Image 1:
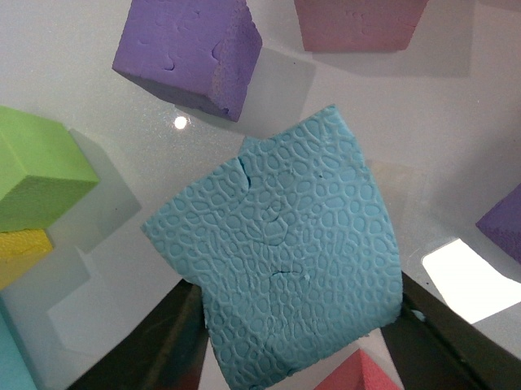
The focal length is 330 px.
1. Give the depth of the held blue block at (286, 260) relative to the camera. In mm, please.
I'd estimate 82 millimeters.
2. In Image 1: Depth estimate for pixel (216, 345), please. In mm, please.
I'd say 84 millimeters.
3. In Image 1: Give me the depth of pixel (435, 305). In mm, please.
76 millimeters from the camera.
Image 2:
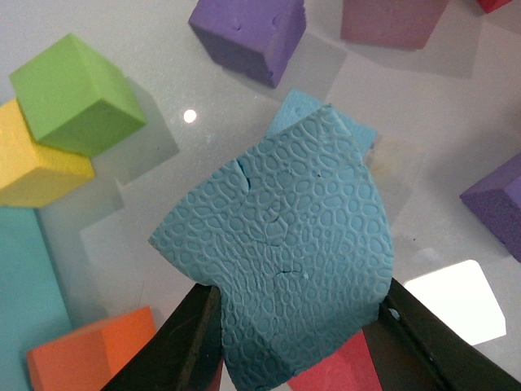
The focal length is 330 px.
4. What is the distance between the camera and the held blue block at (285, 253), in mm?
The held blue block at (285, 253) sits about 82 millimeters away.
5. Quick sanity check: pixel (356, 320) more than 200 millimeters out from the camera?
No
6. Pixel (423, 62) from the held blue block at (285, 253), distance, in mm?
About 238 millimeters.
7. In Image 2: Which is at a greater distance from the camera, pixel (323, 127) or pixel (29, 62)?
Probably pixel (29, 62).
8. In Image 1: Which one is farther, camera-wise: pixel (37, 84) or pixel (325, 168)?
It would be pixel (37, 84).
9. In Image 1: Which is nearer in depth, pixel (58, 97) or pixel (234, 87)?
Pretty sure it's pixel (234, 87).
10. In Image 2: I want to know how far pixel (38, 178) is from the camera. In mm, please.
246 millimeters or so.
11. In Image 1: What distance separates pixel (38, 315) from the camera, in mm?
Around 258 millimeters.
